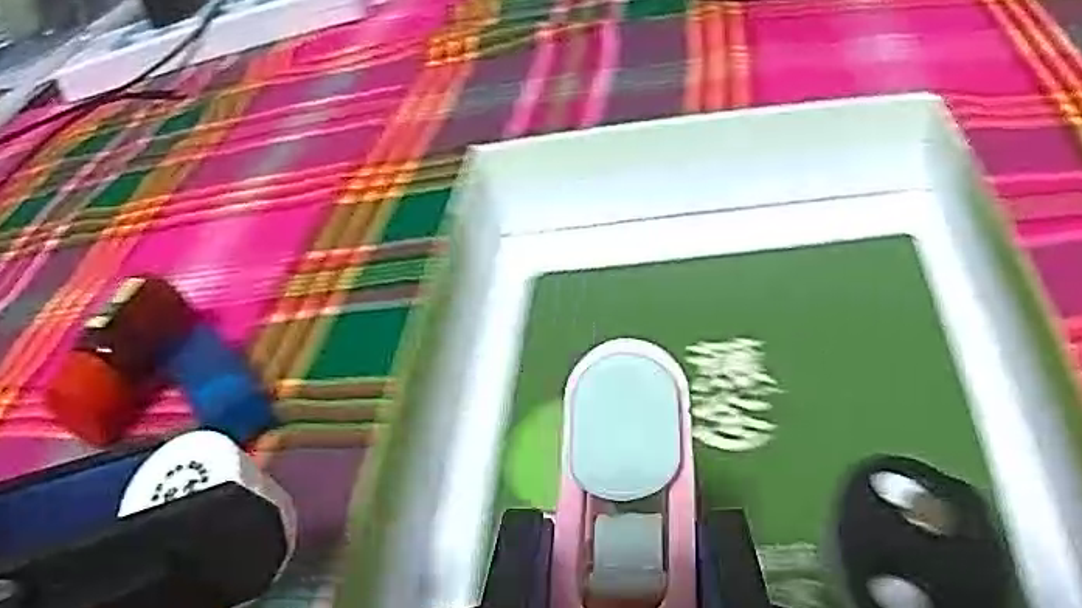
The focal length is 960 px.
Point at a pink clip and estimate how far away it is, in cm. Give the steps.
Pixel: (621, 549)
Endpoints: (554, 526), (696, 526)
Size in pixels = 696 - 554 = 142 px
Actual size ≈ 1.7 cm
Depth = focal length × actual size / size in pixels = 960 × 1.7 / 142 = 11.5 cm
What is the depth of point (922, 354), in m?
0.237
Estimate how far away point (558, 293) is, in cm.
28.6
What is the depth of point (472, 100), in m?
0.431
